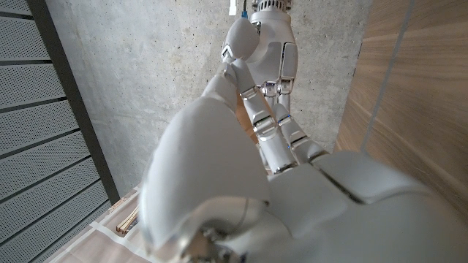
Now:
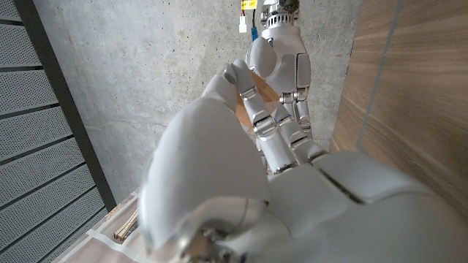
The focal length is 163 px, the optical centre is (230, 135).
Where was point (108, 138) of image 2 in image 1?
[113, 132]
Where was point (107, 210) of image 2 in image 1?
[111, 202]
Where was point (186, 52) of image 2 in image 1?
[191, 49]
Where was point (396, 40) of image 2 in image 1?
[406, 43]
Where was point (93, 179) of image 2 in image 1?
[97, 172]
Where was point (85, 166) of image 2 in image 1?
[91, 159]
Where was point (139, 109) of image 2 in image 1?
[144, 105]
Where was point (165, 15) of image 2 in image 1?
[172, 12]
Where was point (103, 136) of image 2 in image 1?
[108, 131]
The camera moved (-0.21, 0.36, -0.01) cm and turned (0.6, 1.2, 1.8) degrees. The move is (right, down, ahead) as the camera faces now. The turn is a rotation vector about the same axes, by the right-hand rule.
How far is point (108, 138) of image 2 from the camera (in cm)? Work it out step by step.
Same point in image 1: (113, 132)
Lens distortion: small
With the camera's turn undone = (113, 132) rotated by (-0.6, -1.2, -1.8) degrees = (108, 137)
Parallax in y = 137 - 138 = -1 px, too small to triangulate
Depth by eye ≈ 111.7 cm
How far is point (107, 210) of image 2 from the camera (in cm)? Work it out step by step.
Same point in image 1: (111, 202)
Lens distortion: small, but non-square pixels can throw off triangulation
Depth by eye ≈ 134.3 cm
